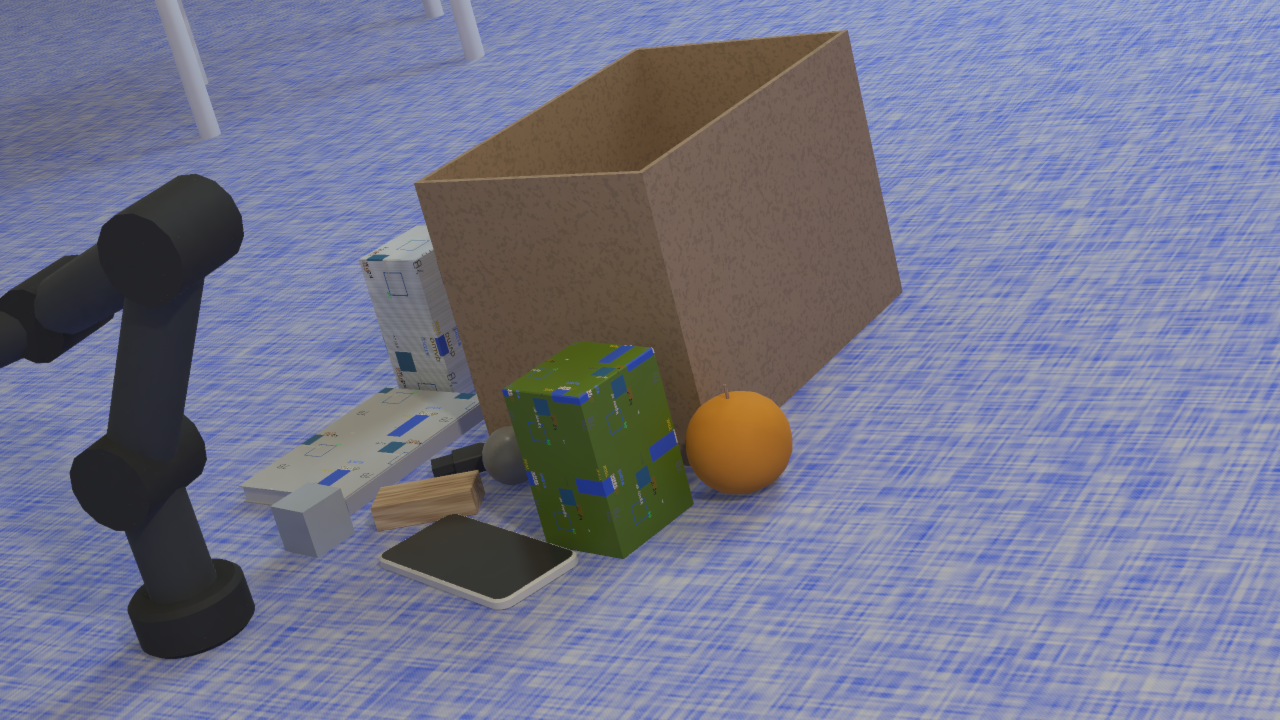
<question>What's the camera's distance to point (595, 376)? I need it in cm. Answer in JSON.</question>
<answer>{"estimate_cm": 131}</answer>
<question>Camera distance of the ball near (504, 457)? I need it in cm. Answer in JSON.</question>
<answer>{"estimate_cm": 146}</answer>
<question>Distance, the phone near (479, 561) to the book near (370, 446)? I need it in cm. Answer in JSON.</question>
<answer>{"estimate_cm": 25}</answer>
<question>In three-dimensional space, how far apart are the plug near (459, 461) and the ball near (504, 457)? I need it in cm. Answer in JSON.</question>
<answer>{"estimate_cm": 7}</answer>
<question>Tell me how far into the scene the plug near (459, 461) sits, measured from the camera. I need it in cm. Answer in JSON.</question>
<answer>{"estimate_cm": 151}</answer>
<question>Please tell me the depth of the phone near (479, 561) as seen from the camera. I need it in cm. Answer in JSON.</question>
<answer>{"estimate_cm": 136}</answer>
